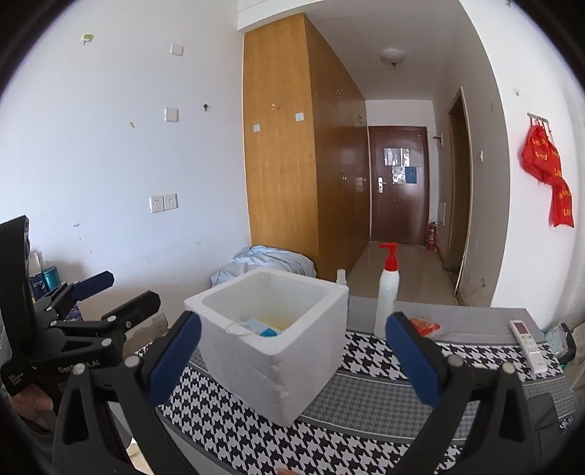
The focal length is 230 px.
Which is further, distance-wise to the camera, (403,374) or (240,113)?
(240,113)

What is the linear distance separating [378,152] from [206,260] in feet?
10.736

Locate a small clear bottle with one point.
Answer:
(340,275)

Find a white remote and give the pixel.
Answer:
(527, 339)

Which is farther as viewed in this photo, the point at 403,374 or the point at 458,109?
the point at 458,109

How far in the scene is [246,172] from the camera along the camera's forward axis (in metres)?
1.666

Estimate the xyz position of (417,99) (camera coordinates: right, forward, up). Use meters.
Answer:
(2.105, 2.725, 2.522)

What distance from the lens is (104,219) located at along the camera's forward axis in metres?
0.779

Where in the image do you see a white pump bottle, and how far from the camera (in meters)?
(387, 292), 0.393 meters

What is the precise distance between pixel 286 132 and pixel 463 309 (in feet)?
4.824

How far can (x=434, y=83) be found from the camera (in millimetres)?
2003

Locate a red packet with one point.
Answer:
[424, 326]

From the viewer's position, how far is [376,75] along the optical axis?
2.153 meters

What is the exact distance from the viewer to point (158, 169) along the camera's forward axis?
39.92 inches

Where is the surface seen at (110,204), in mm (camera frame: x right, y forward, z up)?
(-876, 798, 215)

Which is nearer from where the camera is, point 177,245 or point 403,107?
point 177,245

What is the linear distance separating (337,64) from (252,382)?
8.703 feet

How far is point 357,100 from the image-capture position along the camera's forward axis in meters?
2.582

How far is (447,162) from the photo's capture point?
2.292 m

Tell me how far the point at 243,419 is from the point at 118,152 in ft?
3.908

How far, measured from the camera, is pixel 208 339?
10.75 inches
